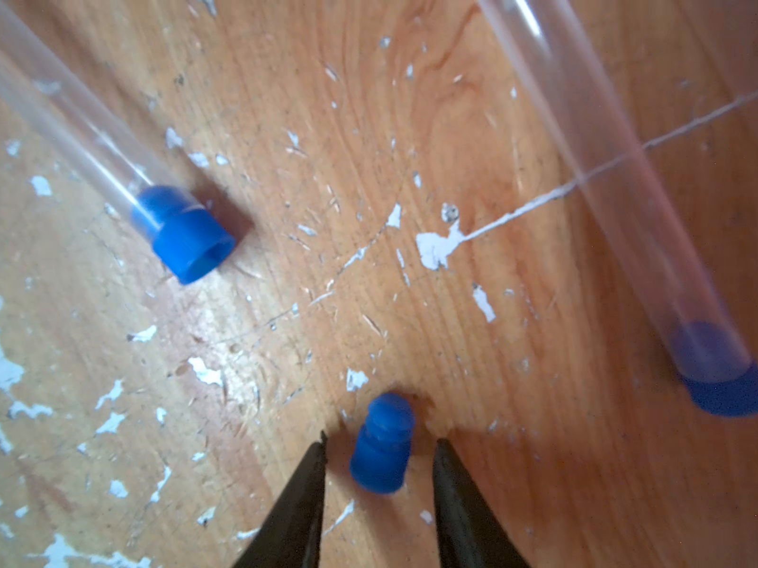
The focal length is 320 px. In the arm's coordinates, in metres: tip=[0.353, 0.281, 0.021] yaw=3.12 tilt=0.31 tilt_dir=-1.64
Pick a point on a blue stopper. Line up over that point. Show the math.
Blue stopper: pixel (382, 450)
Going straight down, the gripper lands at: (382, 458)
Error right in the picture ≈ 0.000 m
Error up in the picture ≈ 0.009 m
Picture right, in the arm's axes = (cos(yaw), sin(yaw)) = (cos(3.12), sin(3.12)) = (-1.000, 0.022)
Picture up, in the arm's axes = (-sin(yaw), cos(yaw)) = (-0.022, -1.000)
Move = error right · picture right + error up · picture up = 0.000 · (-1.000, 0.022) + 0.009 · (-0.022, -1.000) = (0.000, -0.009) m
New position = tip + move = (0.353, 0.281) + (0.000, -0.009) = (0.353, 0.272) m
Distance to move = √(0.000² + (-0.009)²) = 0.009 m
Lined up to begin with (within 0.02 m)? 0.009 < 0.02, so yes
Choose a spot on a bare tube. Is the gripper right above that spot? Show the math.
Bare tube: pixel (543, 38)
Going straight down, the gripper lands at: (382, 458)
Error right in the picture ≈ 0.041 m
Error up in the picture ≈ 0.108 m
Picture right, in the arm's axes = (cos(yaw), sin(yaw)) = (cos(3.12), sin(3.12)) = (-1.000, 0.022)
Picture up, in the arm's axes = (-sin(yaw), cos(yaw)) = (-0.022, -1.000)
Move = error right · picture right + error up · picture up = 0.041 · (-1.000, 0.022) + 0.108 · (-0.022, -1.000) = (-0.043, -0.107) m
New position = tip + move = (0.353, 0.281) + (-0.043, -0.107) = (0.310, 0.174) m
Distance to move = √((-0.043)² + (-0.107)²) = 0.115 m
Lined up (within 0.02 m)? 0.115 ≥ 0.02, so no
